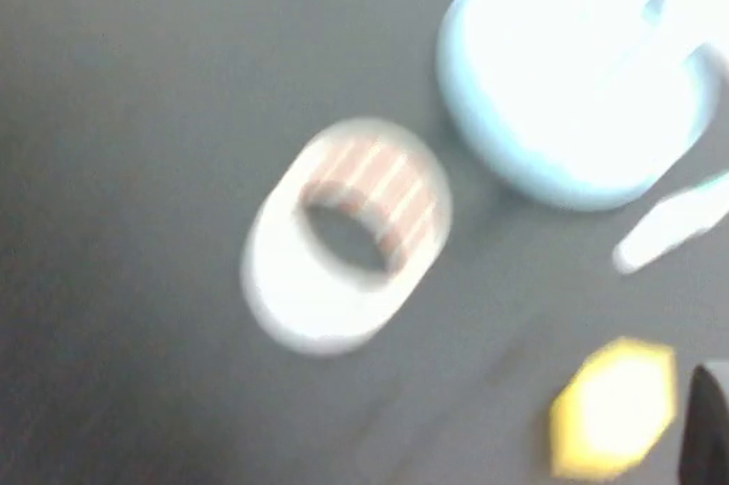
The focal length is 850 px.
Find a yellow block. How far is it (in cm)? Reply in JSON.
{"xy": [615, 411], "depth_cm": 47.4}
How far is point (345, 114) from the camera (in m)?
0.541
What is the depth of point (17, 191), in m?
0.439
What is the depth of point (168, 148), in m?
0.483
